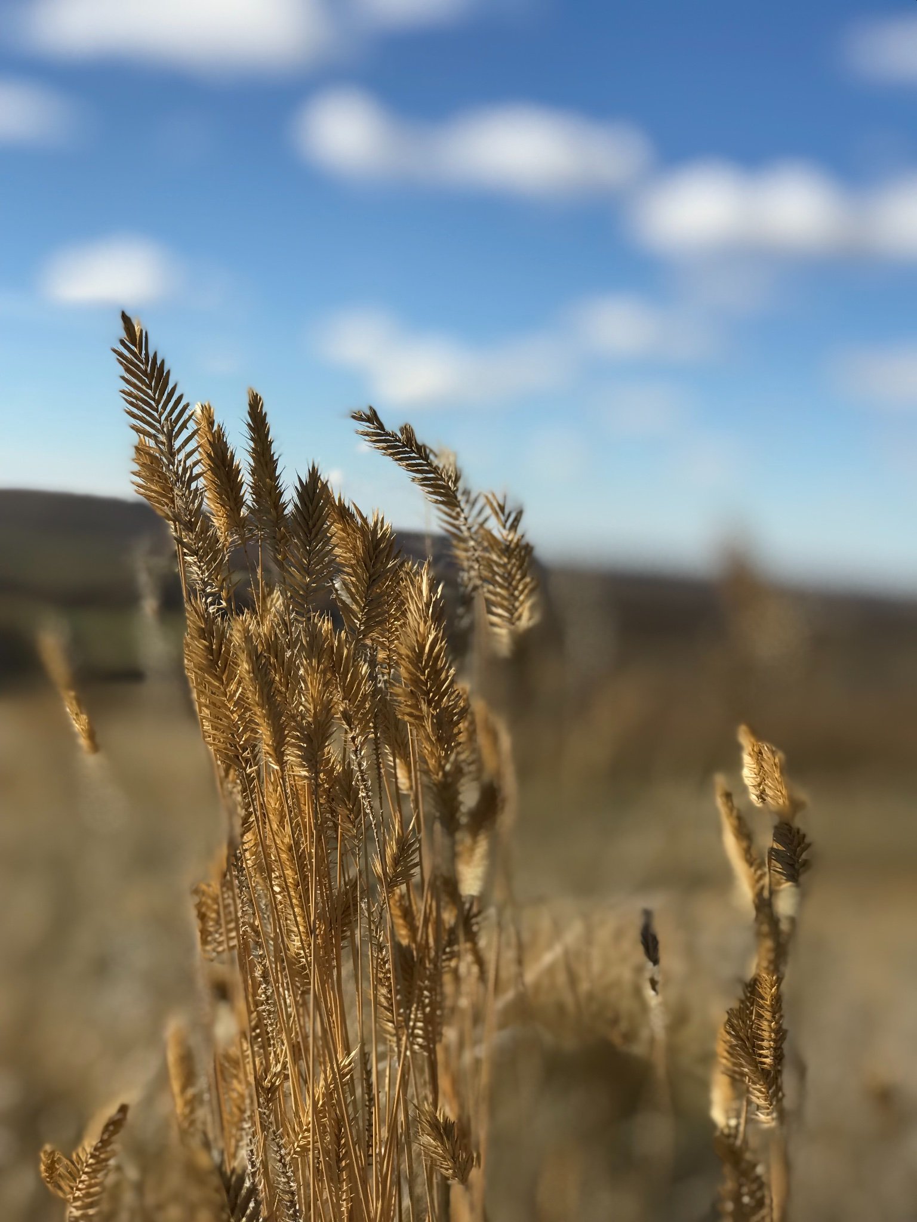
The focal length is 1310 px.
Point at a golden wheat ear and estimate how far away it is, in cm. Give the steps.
Position in the image: (445, 1144)
Opposite edges: (423, 1105), (466, 1183)
Span in pixels = sqrt((466 - 423)^2 + (1183 - 1105)^2) = 89 px
Physical span ≈ 2.5 cm
Distance from the camera = focal length * physical span / span in pixels = 1310 * 2.5 / 89 = 36.8 cm
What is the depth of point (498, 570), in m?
0.395
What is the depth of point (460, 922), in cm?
42.0
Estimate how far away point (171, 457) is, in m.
0.355
